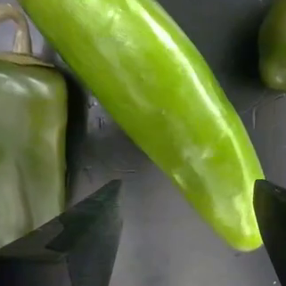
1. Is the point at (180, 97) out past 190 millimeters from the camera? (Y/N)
N.
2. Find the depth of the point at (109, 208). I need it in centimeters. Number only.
8.5
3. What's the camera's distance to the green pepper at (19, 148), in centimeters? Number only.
12.6
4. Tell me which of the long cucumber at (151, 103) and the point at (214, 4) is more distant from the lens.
point at (214, 4)
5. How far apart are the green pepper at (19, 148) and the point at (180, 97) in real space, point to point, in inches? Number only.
2.8
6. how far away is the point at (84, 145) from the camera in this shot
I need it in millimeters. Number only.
159
